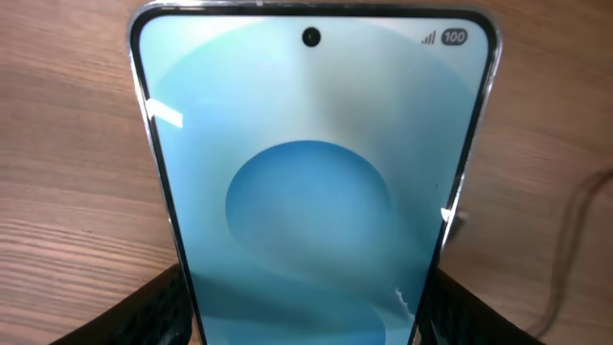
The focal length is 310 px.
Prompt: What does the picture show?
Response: It shows a smartphone with a blue wallpaper between dark gripper fingers, in front of a brown wooden surface.

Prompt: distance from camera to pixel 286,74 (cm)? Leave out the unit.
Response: 6.3

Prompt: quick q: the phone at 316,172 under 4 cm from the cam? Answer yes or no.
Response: no

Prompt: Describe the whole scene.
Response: A smartphone with a lit blue screen is held up close to the camera, with dark gripper fingers at the bottom edge. Behind it is a blurry brown wooden surface. A dark, thin, cable-like shape curves along the right side.

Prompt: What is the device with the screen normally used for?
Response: It is normally used for making calls, sending messages and running apps.

